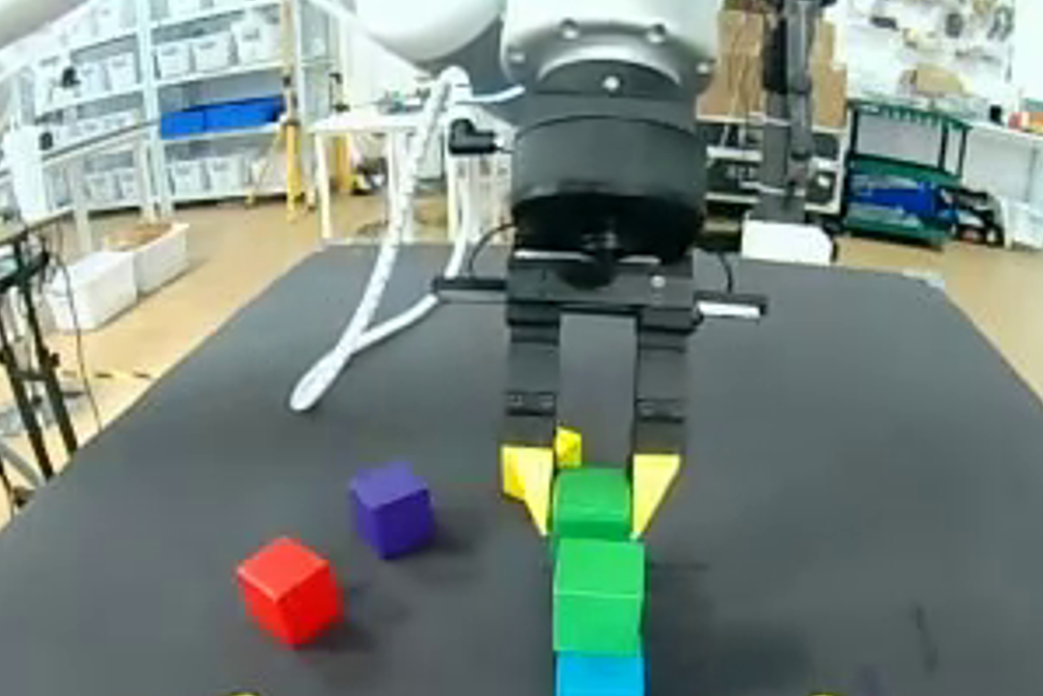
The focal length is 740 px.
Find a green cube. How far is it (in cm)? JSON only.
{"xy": [596, 571], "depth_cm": 25.0}
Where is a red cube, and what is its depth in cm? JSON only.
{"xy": [295, 599], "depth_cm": 28.5}
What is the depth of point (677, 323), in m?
0.278
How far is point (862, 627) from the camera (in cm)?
30.3
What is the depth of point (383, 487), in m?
0.341
